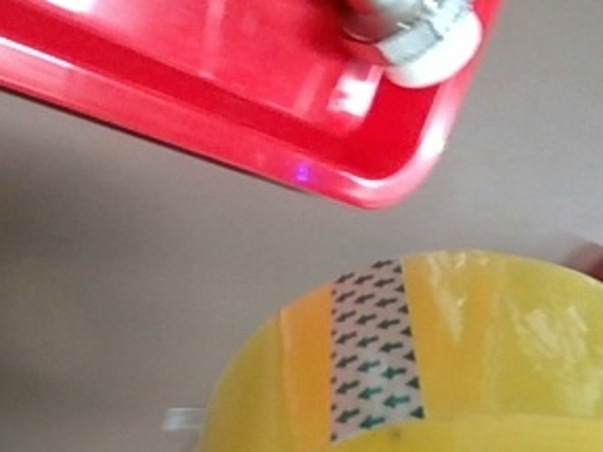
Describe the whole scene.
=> A glossy red tray sits at the top on a plain greyish surface, with a metal and white part in its corner. Below it is a large yellowish roll of tape with a pale strip covered in dark green arrows.
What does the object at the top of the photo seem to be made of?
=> It seems to be made of shiny plastic.
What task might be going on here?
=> Possibly sorting or picking up tabletop items
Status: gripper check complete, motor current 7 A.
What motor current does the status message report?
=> The reported motor current is 7 A.
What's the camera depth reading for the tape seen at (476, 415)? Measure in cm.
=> roughly 11.2 centimetres
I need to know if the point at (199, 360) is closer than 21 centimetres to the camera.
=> no
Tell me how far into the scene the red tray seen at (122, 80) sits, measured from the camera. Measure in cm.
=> roughly 26.0 centimetres
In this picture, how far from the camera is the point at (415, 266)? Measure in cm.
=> roughly 14.8 centimetres
